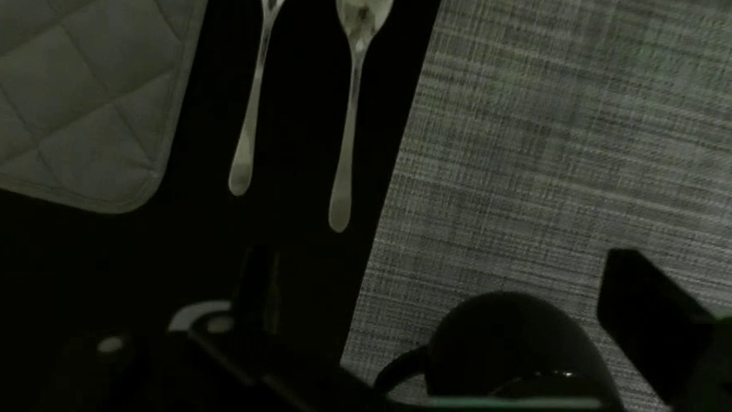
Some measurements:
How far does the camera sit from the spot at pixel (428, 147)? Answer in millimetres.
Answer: 379 mm
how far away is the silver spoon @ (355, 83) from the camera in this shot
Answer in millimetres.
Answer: 357 mm
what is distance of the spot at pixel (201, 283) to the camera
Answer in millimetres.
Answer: 393 mm
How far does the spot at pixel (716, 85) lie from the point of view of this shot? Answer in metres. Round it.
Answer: 0.38 m
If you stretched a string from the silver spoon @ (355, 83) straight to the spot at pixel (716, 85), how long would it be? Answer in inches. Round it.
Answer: 9 in
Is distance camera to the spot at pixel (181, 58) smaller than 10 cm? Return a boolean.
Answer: False
